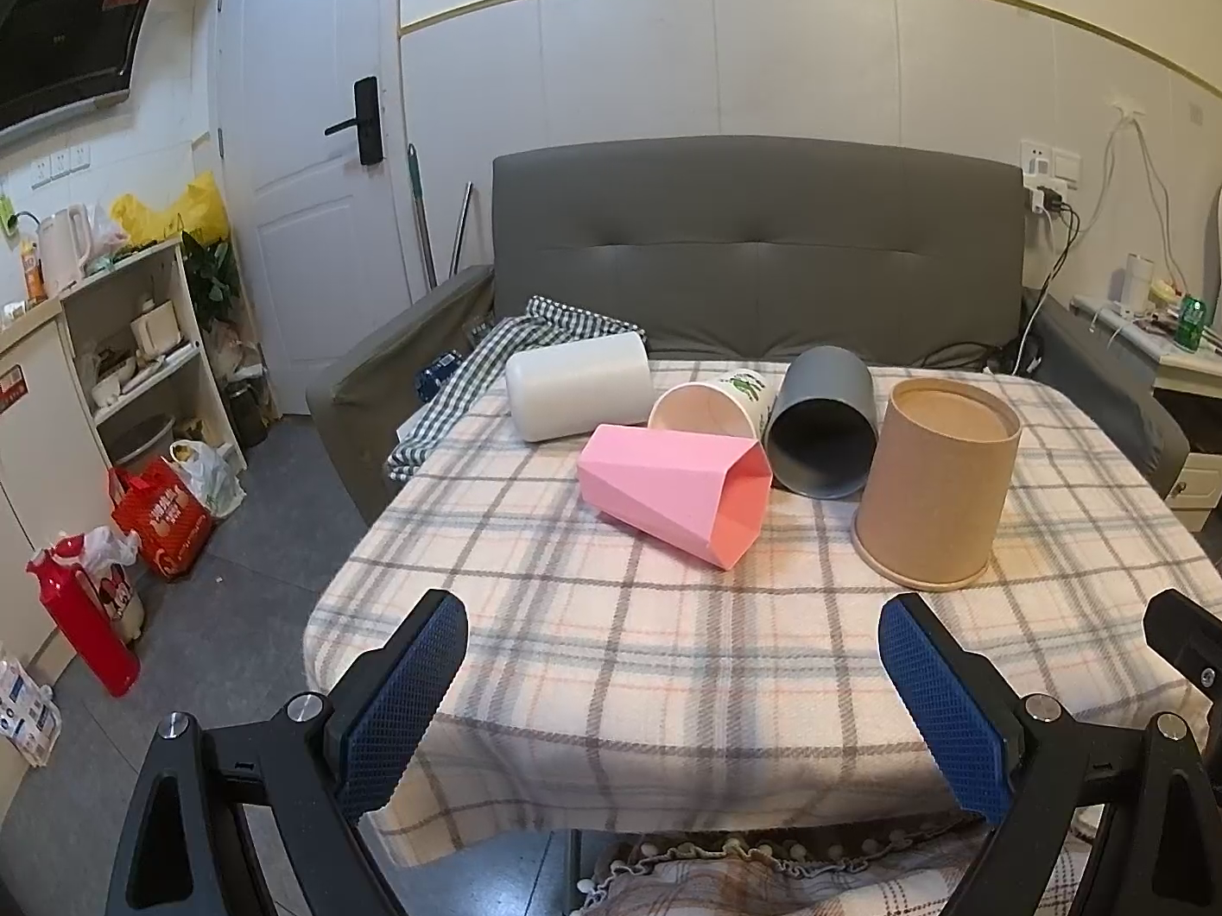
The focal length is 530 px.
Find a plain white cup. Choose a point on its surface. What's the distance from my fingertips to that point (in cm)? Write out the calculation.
Where the fingertips would meet: pixel (671, 587), depth ≈ 13.1 cm
Plain white cup: pixel (731, 405), depth ≈ 30.2 cm
Ahead = object depth - fingertip depth = 30.2 - 13.1 = 17.1 cm
Right of the fingertips ≈ 3.4 cm
Down from the fingertips ≈ -6.0 cm
Distance = √(ahead² + right² + down²) = √(17.1² + 3.4² + (-6.0)²) = 18.4 cm
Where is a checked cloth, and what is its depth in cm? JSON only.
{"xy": [630, 685], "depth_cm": 21.2}
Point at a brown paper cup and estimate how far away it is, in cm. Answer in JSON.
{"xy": [947, 444], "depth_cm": 21.7}
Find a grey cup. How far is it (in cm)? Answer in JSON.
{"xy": [822, 428], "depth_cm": 35.9}
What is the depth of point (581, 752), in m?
0.189
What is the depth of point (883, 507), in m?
0.257
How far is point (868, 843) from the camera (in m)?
0.265
